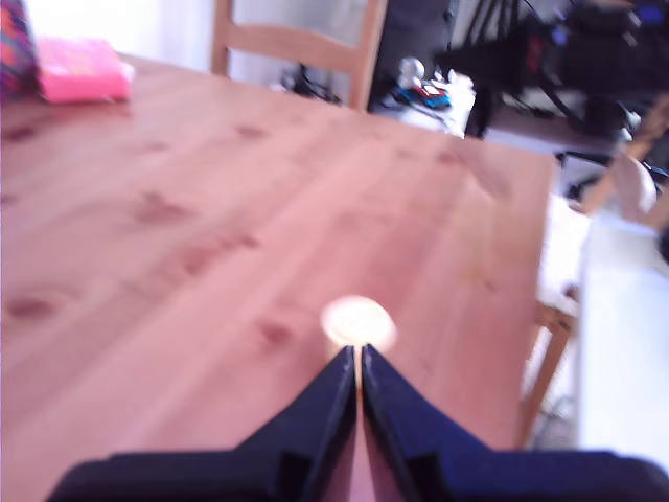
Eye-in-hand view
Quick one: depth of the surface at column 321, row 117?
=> 62.0 cm
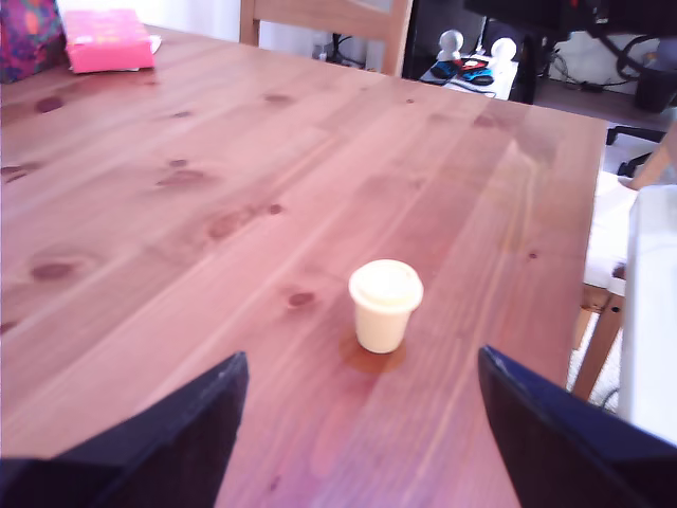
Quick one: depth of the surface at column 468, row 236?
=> 34.9 cm
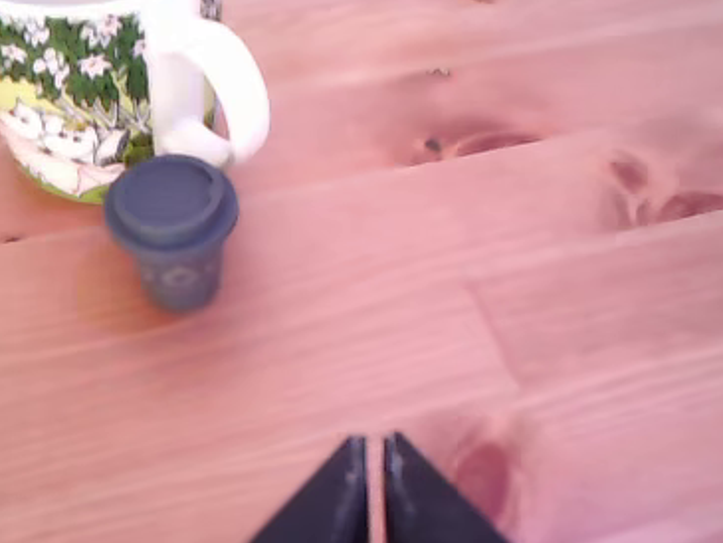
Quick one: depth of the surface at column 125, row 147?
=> 27.1 cm
